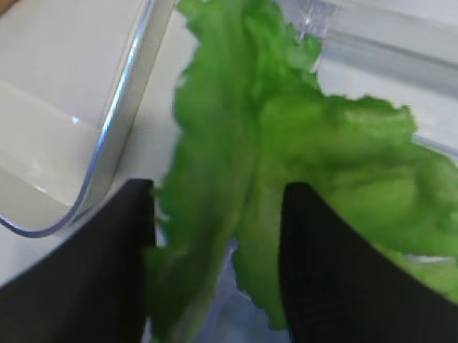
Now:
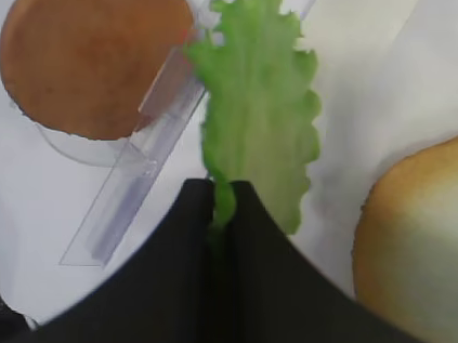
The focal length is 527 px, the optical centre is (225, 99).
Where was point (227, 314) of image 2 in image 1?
on the gripper
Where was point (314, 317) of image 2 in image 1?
on the gripper
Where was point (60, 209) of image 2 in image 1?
out of view
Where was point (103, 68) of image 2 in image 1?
out of view
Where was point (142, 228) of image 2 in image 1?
out of view
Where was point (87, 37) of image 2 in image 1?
out of view
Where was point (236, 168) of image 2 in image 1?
out of view
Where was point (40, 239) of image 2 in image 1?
out of view
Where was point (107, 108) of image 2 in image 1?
out of view
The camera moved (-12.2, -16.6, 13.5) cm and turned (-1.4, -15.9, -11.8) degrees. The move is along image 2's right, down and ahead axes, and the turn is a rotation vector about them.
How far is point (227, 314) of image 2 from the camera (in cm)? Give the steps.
Match in image 1: it moves with the camera, so can't triangulate
Depth ≈ 10.4 cm
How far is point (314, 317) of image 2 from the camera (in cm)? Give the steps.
Match in image 1: it moves with the camera, so can't triangulate
Depth ≈ 6.6 cm
